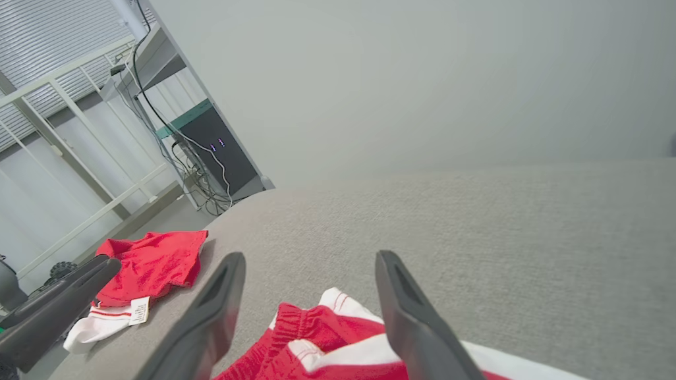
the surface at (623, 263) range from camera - 0.176 m.
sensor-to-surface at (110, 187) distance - 2.418 m.
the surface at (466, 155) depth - 0.635 m.
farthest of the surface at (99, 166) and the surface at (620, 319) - The surface at (99, 166).
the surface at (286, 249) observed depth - 0.337 m.
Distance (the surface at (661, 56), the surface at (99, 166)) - 2.962 m.
